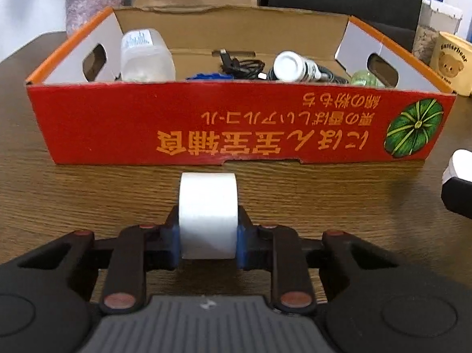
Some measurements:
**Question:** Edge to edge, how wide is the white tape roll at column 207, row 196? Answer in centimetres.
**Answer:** 2.5 cm

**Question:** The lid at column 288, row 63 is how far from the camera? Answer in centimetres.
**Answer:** 26.0 cm

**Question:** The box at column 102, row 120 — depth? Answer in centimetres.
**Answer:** 18.7 cm

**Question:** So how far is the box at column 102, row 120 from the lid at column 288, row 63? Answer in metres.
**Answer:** 0.168 m

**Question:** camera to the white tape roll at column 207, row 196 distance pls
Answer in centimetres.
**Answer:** 13.0 cm

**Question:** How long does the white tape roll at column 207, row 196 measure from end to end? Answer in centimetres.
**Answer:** 4.0 cm

